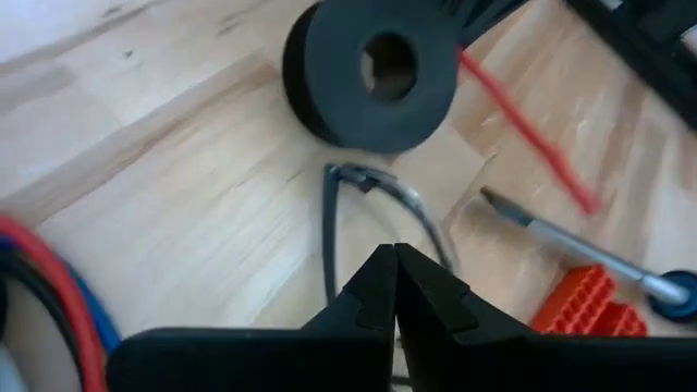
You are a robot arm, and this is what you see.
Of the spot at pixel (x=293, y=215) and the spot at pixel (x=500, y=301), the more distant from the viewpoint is the spot at pixel (x=500, y=301).
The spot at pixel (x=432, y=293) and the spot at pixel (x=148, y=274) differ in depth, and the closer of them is the spot at pixel (x=432, y=293).
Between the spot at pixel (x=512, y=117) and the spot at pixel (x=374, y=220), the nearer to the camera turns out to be the spot at pixel (x=374, y=220).
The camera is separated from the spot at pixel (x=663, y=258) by 24.0 cm.
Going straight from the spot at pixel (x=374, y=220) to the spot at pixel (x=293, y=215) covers 3.8 cm.
